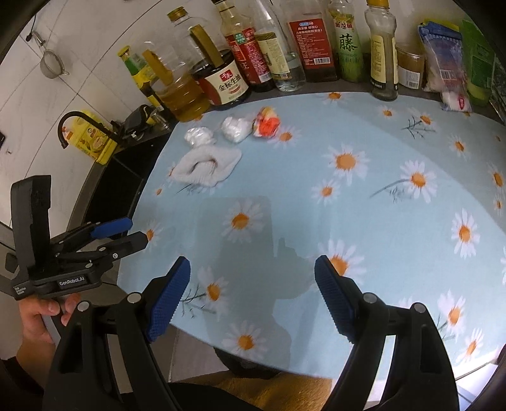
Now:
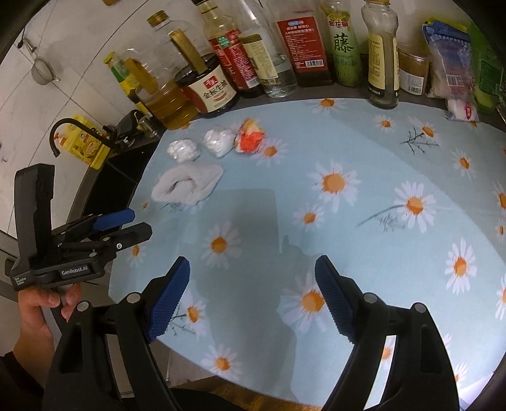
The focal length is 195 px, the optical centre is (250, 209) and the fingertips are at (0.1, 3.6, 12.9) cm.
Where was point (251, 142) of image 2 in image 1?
[269, 127]
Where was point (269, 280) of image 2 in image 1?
[293, 250]
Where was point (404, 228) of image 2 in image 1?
[411, 199]
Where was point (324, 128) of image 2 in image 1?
[334, 117]
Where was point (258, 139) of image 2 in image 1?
[275, 124]
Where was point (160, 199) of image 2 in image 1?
[181, 179]
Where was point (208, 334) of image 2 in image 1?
[230, 311]
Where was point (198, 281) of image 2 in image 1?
[219, 257]
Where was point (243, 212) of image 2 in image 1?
[263, 190]
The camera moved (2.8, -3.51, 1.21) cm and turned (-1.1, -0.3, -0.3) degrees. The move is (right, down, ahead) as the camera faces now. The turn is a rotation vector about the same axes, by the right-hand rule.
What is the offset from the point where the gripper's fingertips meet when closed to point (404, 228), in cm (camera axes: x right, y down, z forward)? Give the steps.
In image 1: (411, 199)
Lens distortion: too large to triangulate
Estimated depth ≈ 16.0 cm
Right of the camera ≈ 16.5 cm
Down from the camera ≈ 2.0 cm
From the fingertips = (right, down, depth) - fingertips = (16.5, 2.0, 16.0) - (0.1, 3.6, 12.9) = (16.4, -1.6, 3.1) cm
If I closed now, would that point be between the fingertips? no
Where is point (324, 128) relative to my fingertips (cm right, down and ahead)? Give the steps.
In image 1: (334, 117)
Lens distortion: too large to triangulate
Estimated depth ≈ 24.9 cm
Right of the camera ≈ 10.7 cm
Down from the camera ≈ -11.7 cm
From the fingertips = (right, down, depth) - fingertips = (10.7, -11.7, 24.9) - (0.1, 3.6, 12.9) = (10.6, -15.3, 12.0) cm
If I closed now, would that point be between the fingertips? no
